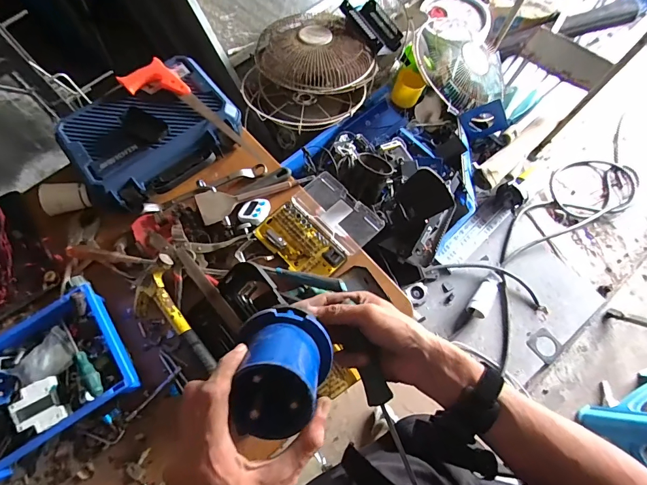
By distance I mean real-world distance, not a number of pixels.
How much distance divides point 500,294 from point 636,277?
1.856 ft

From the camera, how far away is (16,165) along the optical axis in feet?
3.770

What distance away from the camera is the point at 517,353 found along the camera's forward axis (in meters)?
1.449

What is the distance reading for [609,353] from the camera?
1437 mm

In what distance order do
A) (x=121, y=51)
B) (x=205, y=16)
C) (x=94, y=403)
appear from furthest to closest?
(x=121, y=51)
(x=205, y=16)
(x=94, y=403)

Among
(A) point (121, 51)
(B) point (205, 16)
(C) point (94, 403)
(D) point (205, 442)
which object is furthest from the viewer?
(A) point (121, 51)

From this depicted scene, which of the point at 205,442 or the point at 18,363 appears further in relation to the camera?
the point at 18,363

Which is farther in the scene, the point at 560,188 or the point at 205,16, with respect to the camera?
the point at 560,188

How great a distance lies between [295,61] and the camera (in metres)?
1.281

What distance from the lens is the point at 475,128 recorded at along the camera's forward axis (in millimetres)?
1451

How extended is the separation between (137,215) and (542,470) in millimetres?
820

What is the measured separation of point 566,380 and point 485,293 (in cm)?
41.5

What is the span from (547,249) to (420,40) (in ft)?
3.427

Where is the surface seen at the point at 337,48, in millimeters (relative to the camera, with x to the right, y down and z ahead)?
(51, -700, 1336)

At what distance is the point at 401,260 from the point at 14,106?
1192 millimetres

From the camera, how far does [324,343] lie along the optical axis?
13.39 inches

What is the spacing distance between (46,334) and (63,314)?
4.2 centimetres

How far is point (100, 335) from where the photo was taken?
2.203ft

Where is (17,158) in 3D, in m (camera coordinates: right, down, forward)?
(-0.941, -0.258, 1.141)

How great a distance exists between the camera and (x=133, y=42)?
5.233 feet

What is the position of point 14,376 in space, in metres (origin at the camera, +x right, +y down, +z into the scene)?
(-0.544, 0.235, 0.653)

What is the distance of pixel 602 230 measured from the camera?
1678 mm
